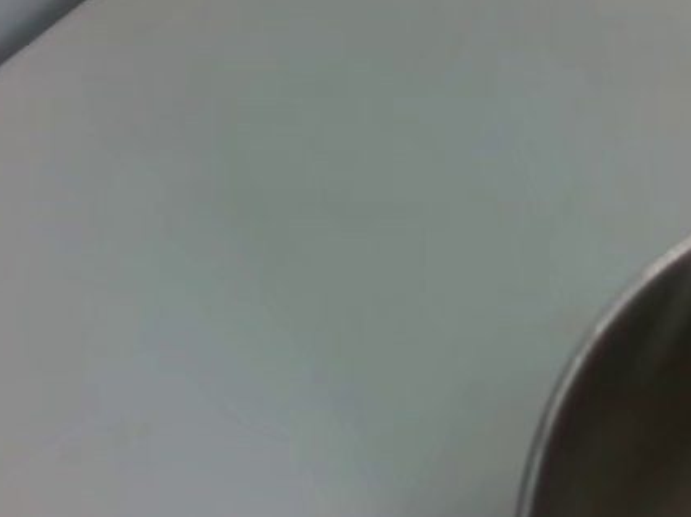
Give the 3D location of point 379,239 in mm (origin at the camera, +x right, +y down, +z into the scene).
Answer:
(11, -6, 329)

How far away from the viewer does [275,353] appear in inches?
12.00

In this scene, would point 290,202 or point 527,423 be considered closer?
point 527,423

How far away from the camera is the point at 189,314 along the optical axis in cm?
31.2

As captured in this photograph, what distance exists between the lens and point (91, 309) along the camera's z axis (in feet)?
1.024

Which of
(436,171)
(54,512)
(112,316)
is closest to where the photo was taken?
(54,512)

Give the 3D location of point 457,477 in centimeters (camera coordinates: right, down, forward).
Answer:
(3.2, 6.2, 28.4)

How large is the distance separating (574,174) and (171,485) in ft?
0.559

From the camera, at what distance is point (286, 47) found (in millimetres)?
377

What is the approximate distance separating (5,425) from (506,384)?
0.150m

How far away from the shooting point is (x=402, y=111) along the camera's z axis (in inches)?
14.18

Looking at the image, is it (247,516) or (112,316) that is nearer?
(247,516)

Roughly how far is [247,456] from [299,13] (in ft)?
0.602

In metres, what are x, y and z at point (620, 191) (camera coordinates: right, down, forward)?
(0.091, -0.022, 0.340)

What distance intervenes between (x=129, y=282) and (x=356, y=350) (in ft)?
0.254

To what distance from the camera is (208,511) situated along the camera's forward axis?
0.276 meters

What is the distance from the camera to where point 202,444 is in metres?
0.287

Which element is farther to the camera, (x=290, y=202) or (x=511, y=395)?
(x=290, y=202)

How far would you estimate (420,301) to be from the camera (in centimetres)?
31.6

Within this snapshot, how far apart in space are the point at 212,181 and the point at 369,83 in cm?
7.1

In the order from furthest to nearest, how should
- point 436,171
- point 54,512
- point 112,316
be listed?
point 436,171
point 112,316
point 54,512

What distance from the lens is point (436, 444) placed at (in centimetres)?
29.0

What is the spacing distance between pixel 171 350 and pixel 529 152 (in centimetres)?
14.2
